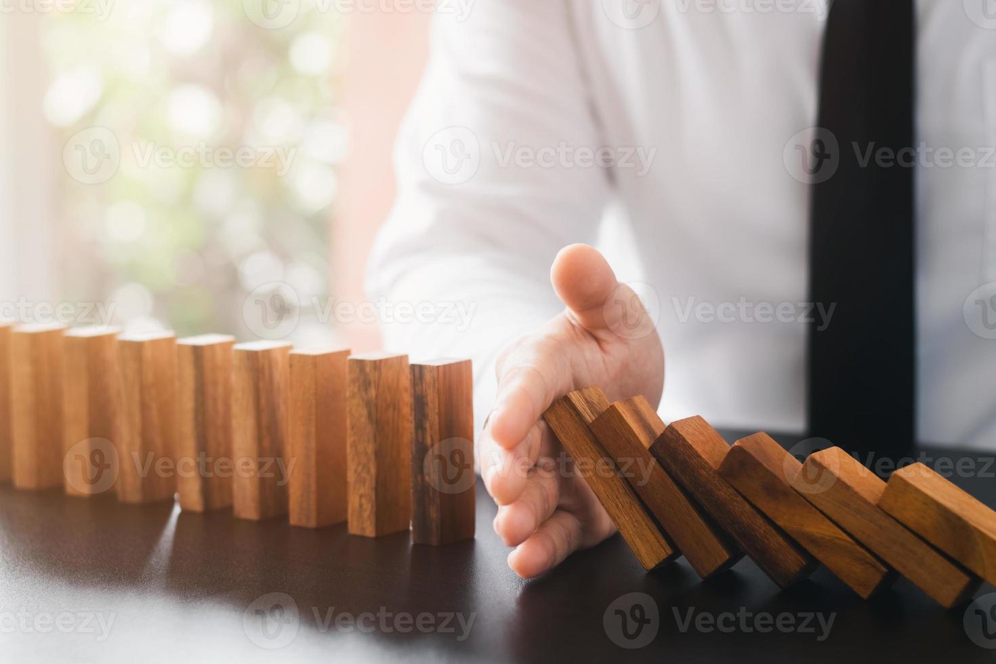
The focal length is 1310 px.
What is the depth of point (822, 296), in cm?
65.5
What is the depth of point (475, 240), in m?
0.75
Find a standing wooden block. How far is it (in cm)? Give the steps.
Location: (441, 453)
Edge pixels: (440, 545), (443, 360)
Apparent size = √((443 − 440)² + (545 − 360)²) = 185 px
Actual size ≈ 7.3 cm
Depth = focal length × actual size / apparent size = 1310 × 7.3 / 185 = 51.7 cm
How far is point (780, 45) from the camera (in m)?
0.73
